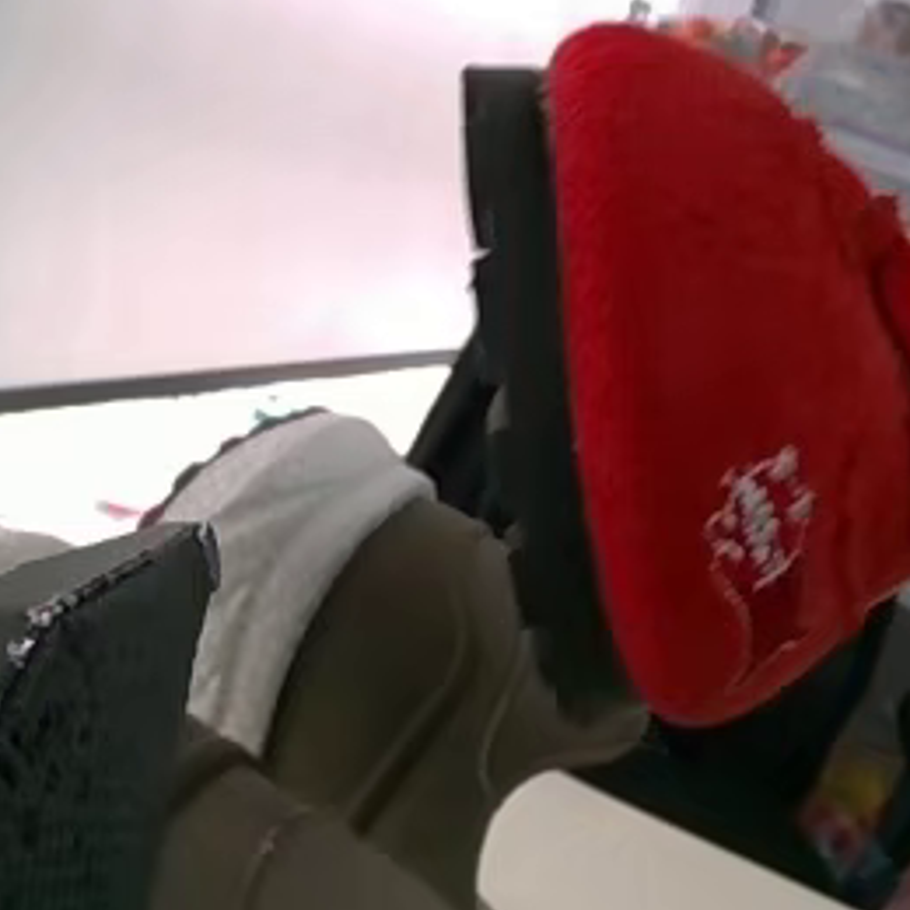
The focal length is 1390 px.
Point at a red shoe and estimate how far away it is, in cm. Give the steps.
Pixel: (778, 400)
Endpoints: (776, 95), (823, 653)
Span in pixels = √((823 − 776)² + (653 − 95)²) = 560 px
Physical span ≈ 6.1 cm
Depth = focal length × physical span ÷ span in pixels = 1390 × 6.1 ÷ 560 = 15.1 cm
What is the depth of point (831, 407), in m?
0.147
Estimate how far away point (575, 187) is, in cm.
13.2
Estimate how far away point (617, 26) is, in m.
0.139
